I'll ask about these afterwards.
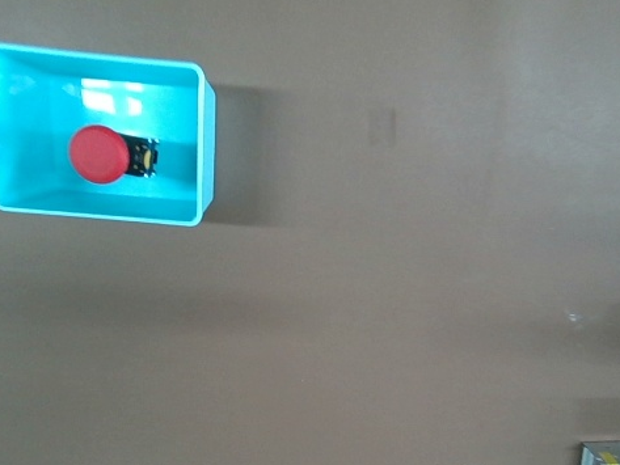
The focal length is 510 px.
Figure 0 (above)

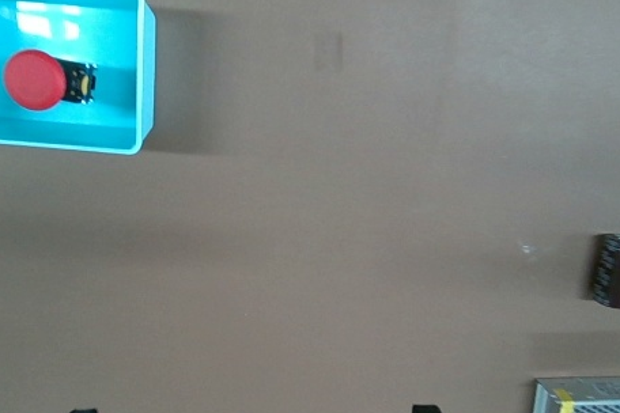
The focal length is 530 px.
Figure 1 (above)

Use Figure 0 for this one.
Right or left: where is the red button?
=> left
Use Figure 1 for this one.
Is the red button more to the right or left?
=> left
